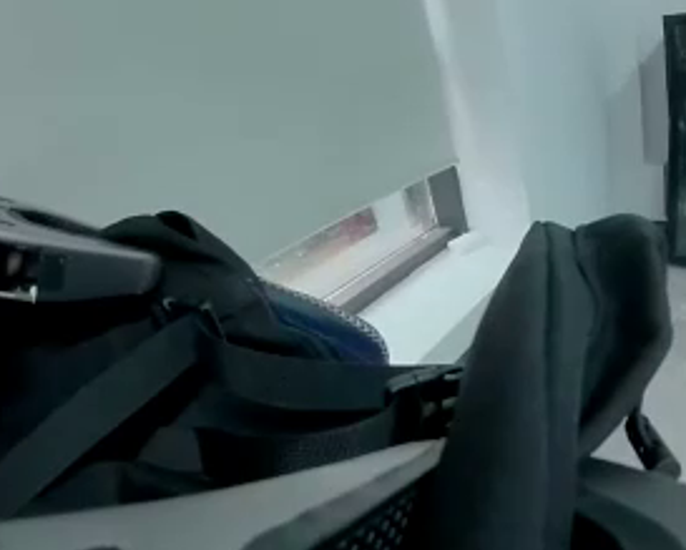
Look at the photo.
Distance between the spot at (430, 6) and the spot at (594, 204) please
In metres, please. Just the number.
1.049

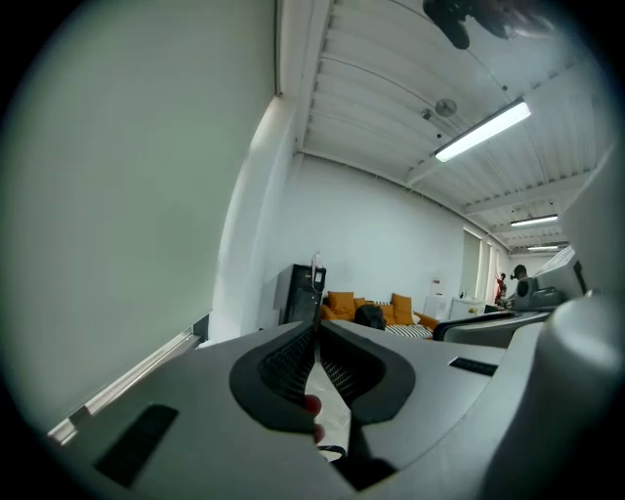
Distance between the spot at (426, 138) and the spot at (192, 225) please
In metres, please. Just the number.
2.479

